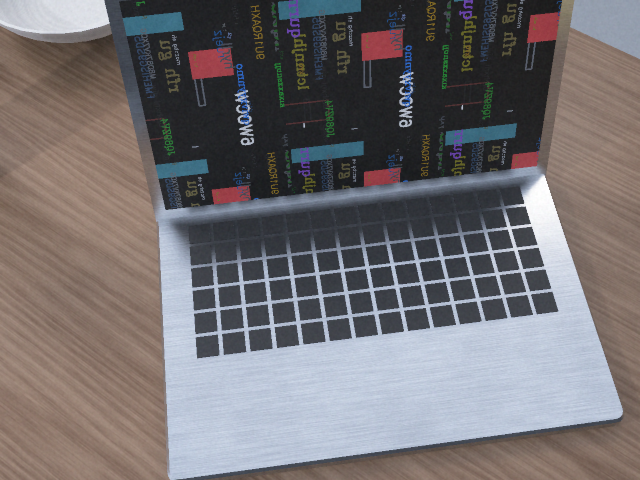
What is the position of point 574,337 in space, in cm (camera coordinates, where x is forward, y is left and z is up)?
(60.2, -18.2, -7.0)

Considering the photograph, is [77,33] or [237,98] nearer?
[237,98]

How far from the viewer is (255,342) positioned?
1.973 ft

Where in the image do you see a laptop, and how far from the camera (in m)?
(357, 229), 0.649 m

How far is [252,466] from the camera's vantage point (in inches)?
21.91

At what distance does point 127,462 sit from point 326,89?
11.51 inches

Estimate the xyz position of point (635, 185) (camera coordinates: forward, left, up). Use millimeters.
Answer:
(684, -256, 44)

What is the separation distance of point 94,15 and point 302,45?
298 mm

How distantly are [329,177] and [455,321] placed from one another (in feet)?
0.48

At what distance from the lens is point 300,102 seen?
23.71 inches

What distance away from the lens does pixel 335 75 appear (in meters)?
0.59

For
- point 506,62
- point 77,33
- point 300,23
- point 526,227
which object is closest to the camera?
point 300,23

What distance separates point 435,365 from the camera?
1.943 ft

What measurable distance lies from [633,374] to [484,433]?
123 mm

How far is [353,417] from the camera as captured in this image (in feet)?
1.88

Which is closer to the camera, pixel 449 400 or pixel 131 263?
pixel 449 400

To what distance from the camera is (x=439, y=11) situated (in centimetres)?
56.9

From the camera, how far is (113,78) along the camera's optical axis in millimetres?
748
